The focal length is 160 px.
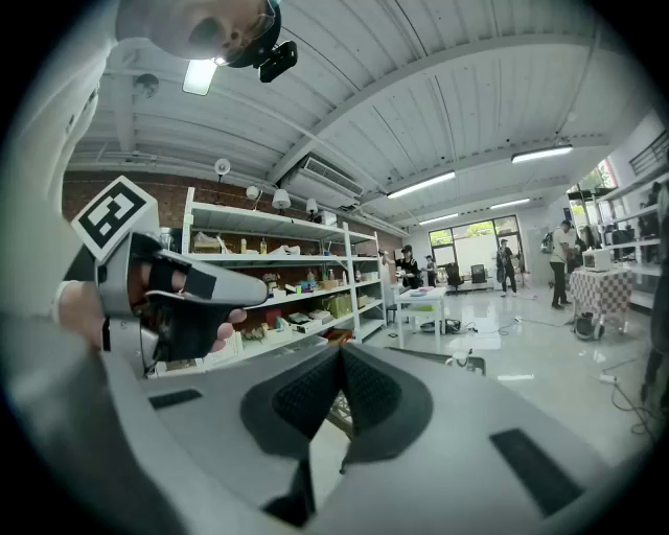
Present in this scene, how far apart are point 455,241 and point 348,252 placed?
15.510 ft

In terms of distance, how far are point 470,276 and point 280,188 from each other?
20.161 feet

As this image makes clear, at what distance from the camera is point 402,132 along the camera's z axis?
5.250ft

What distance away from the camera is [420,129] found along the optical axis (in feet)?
4.970

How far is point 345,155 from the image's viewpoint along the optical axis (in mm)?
2039

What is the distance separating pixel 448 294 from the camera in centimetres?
488.4

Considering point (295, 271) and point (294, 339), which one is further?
point (295, 271)

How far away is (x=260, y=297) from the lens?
0.137 metres

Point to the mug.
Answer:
(456,363)

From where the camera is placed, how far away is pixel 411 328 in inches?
107.19

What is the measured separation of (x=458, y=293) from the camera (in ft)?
15.395

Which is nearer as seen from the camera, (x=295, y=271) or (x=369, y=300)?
(x=295, y=271)

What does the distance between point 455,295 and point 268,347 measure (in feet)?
18.431

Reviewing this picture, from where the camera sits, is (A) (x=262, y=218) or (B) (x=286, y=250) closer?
(A) (x=262, y=218)

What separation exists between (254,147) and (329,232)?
1570 mm

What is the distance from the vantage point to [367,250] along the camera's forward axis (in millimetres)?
4093

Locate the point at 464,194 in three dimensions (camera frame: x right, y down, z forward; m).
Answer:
(3.323, -1.916, 3.305)

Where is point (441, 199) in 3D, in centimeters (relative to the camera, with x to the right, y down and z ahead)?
(278.6, -185.2, 364.7)
